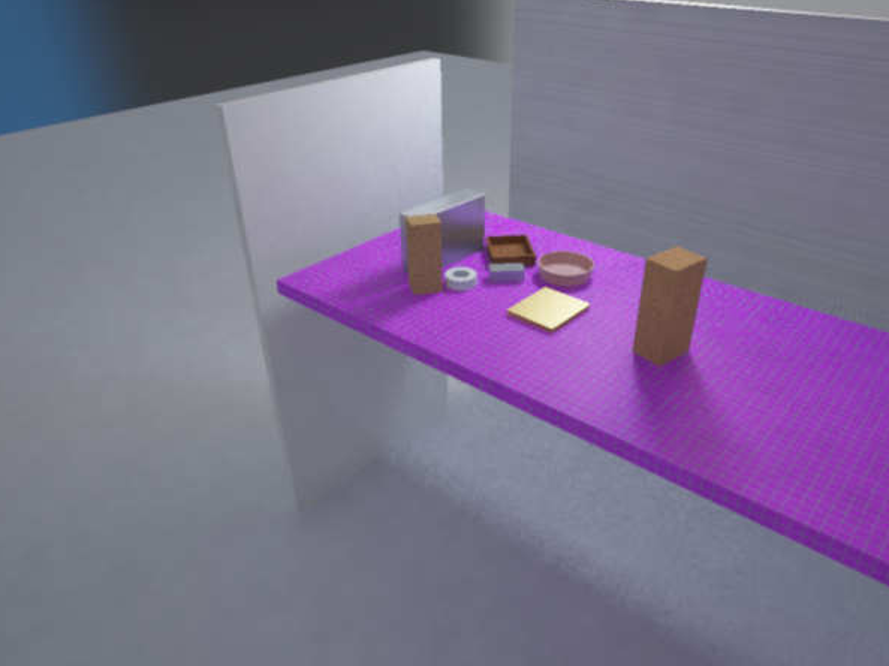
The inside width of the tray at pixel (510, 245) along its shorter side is 3 inches.
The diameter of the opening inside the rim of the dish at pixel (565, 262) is 4 inches.
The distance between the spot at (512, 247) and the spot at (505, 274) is 6 inches.
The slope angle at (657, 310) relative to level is 90 degrees.
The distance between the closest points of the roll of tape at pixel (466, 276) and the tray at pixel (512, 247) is 2 inches.
